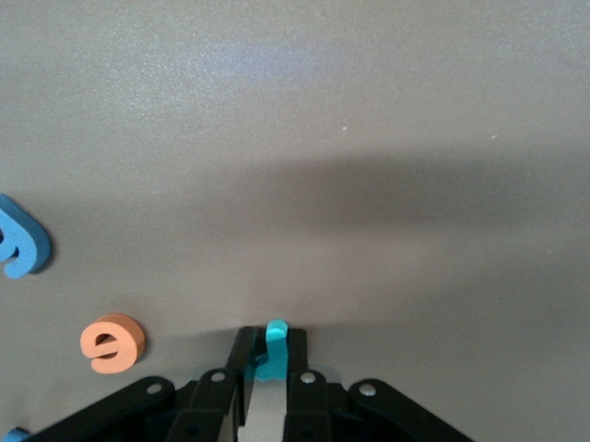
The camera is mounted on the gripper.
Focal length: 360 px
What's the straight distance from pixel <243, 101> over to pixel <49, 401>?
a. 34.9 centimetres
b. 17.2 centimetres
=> b
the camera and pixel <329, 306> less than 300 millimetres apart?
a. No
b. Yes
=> b
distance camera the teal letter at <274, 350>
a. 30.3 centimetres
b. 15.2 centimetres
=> b
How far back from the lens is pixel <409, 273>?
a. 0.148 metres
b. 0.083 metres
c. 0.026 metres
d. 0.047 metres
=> a
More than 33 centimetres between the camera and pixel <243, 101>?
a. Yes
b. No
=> b
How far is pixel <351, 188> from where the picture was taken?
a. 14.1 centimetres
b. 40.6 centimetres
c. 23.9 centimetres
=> a
